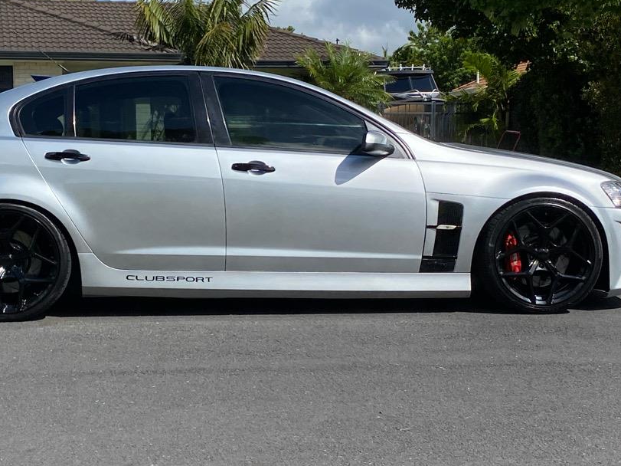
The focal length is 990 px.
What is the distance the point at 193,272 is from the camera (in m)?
5.98

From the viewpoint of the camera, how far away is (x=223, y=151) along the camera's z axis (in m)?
5.98

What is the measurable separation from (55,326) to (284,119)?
73.9 inches

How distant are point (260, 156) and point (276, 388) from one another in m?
1.80

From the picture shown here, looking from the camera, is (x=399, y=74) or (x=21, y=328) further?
(x=399, y=74)

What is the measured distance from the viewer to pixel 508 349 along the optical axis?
5482 mm

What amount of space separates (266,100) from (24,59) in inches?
694

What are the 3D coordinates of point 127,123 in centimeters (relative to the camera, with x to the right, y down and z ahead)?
(-112, -67, 601)

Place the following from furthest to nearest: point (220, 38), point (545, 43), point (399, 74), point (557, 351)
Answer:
point (399, 74) → point (545, 43) → point (220, 38) → point (557, 351)

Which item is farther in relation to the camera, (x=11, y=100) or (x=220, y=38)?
(x=220, y=38)

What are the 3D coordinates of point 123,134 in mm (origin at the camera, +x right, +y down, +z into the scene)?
(-1137, -600, 5979)

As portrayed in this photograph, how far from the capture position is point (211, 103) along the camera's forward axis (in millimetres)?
6100

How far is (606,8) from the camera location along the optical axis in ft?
41.2

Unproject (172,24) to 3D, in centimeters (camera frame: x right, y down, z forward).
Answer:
(-239, -361, 1706)

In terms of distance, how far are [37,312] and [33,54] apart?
17420 millimetres

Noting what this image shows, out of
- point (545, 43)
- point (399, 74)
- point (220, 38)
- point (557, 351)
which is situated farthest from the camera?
point (399, 74)

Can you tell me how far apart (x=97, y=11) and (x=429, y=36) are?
35.1 meters

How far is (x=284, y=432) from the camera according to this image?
404cm

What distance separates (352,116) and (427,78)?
2907cm

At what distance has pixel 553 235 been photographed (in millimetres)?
6393

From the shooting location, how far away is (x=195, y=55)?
17117 millimetres

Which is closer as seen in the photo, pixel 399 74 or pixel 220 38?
pixel 220 38

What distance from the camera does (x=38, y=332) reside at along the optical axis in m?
5.70
